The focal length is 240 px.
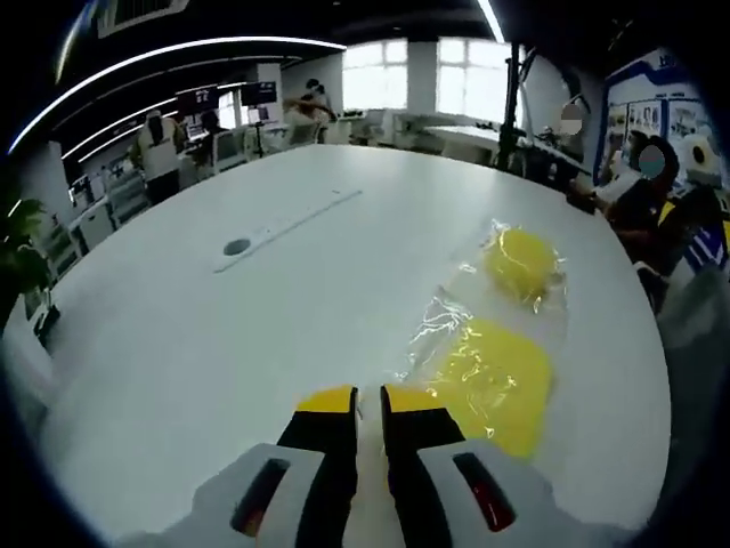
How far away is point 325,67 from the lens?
414.8cm

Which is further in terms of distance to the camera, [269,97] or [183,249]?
[269,97]

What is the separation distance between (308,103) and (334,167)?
225.2 centimetres

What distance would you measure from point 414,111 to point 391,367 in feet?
16.87

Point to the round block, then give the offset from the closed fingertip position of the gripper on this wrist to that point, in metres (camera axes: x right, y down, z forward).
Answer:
[524,260], offset (0.153, -0.063, 0.076)

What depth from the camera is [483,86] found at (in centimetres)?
304.0

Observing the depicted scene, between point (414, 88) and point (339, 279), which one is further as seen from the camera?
point (414, 88)

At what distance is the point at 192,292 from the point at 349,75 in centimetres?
593.4

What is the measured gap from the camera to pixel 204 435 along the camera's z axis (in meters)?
0.11

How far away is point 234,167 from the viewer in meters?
2.14

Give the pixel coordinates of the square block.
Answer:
(493, 383)

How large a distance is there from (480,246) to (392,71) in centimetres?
532.6

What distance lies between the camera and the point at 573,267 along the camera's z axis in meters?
0.25

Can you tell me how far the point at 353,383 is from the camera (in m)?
0.15

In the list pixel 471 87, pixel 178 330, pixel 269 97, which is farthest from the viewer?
pixel 471 87

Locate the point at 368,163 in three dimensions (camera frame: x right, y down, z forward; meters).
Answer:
(-0.002, -0.304, 0.620)

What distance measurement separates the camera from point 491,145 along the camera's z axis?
1647 mm

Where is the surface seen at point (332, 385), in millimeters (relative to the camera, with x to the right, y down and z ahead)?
(-25, 76, 153)

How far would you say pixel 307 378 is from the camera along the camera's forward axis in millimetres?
156
